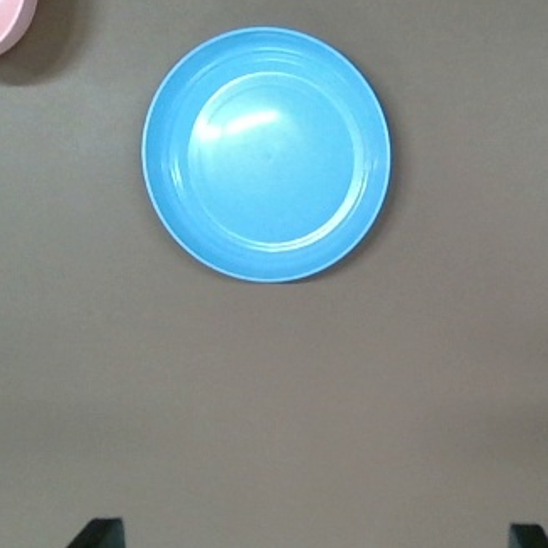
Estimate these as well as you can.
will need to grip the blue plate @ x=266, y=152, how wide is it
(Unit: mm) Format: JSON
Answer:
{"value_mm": 197}
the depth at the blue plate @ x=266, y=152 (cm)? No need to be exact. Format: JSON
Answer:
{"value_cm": 53}
